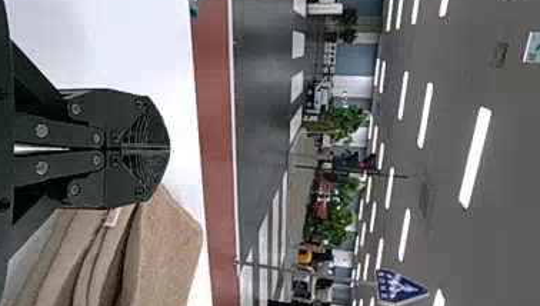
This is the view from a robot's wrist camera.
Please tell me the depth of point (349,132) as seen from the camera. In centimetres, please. 904.9 centimetres
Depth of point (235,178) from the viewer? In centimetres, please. 343.4 centimetres
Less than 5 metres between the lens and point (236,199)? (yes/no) yes
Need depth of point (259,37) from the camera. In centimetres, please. 387.2 centimetres
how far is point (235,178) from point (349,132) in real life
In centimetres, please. 629.7 centimetres
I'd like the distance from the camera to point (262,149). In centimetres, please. 451.0 centimetres
